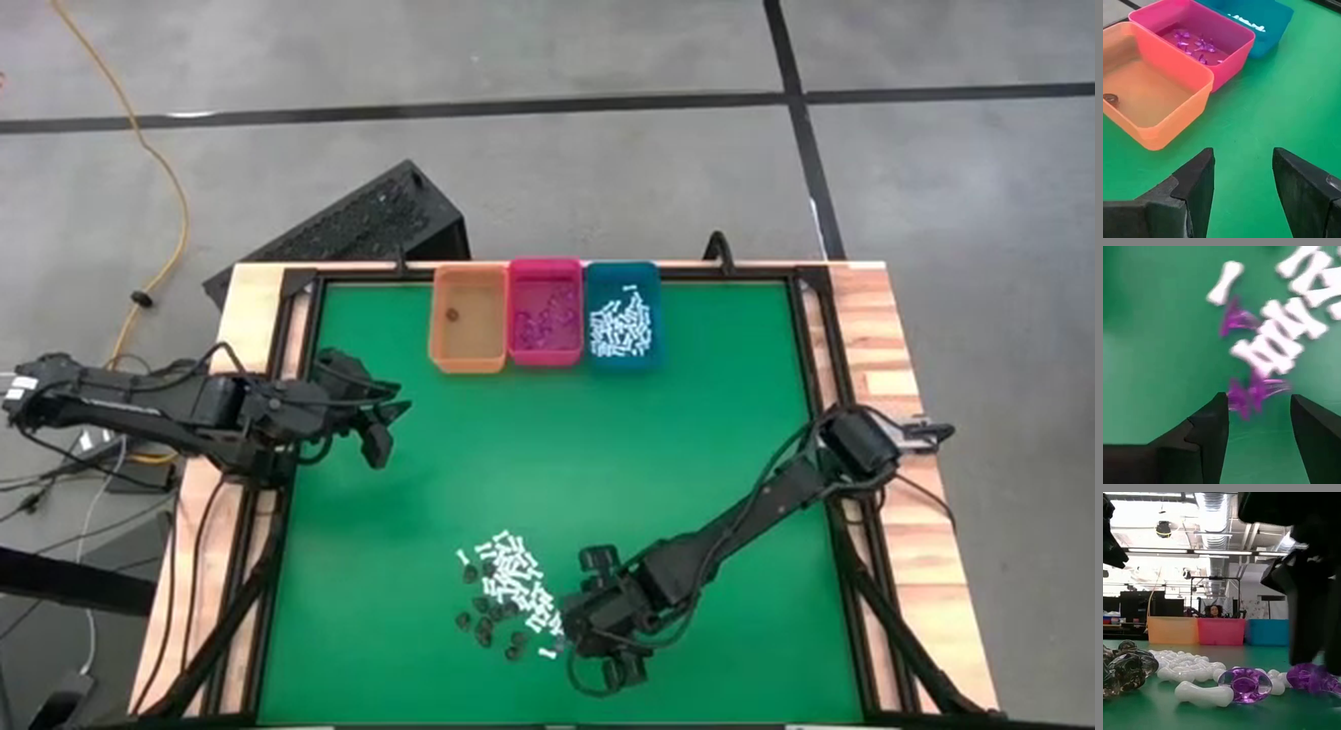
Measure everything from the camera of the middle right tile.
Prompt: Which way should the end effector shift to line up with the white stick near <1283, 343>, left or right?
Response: right

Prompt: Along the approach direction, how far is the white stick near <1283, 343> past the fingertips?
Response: about 0.7 in

